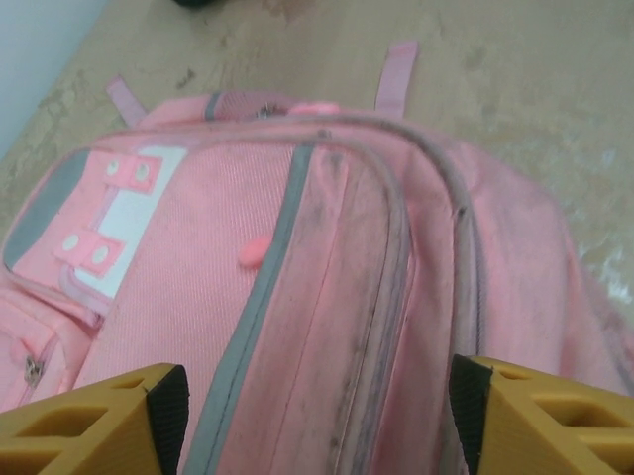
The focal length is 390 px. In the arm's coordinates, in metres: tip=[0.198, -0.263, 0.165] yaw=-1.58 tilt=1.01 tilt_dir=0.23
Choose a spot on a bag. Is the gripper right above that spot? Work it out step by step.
Bag: pixel (241, 249)
Spot straight below the gripper: (407, 417)
Gap right in the picture ~ -0.053 m
Gap up in the picture ~ 0.064 m
Picture right, in the arm's axes = (cos(yaw), sin(yaw)) = (cos(-1.58), sin(-1.58)) = (-0.009, -1.000)
Picture up, in the arm's axes = (-sin(yaw), cos(yaw)) = (1.000, -0.009)
Move = gap right * picture right + gap up * picture up = -0.053 * (-0.009, -1.000) + 0.064 * (1.000, -0.009) = (0.064, 0.052) m
Target = tip + move = (0.198, -0.263) + (0.064, 0.052) = (0.262, -0.211) m
Distance to move = sqrt(0.064**2 + 0.052**2) = 0.082 m
Lined up (within 0.02 m)? 0.082 >= 0.02, so no
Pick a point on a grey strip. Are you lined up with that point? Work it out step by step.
Grey strip: pixel (62, 182)
Spot straight below the gripper: (407, 417)
Gap right in the picture ~ -0.236 m
Gap up in the picture ~ 0.164 m
Picture right, in the arm's axes = (cos(yaw), sin(yaw)) = (cos(-1.58), sin(-1.58)) = (-0.009, -1.000)
Picture up, in the arm's axes = (-sin(yaw), cos(yaw)) = (1.000, -0.009)
Move = gap right * picture right + gap up * picture up = -0.236 * (-0.009, -1.000) + 0.164 * (1.000, -0.009) = (0.166, 0.235) m
Target = tip + move = (0.198, -0.263) + (0.166, 0.235) = (0.364, -0.028) m
Distance to move = sqrt(0.166**2 + 0.235**2) = 0.288 m
Lined up (within 0.02 m)? 0.288 >= 0.02, so no
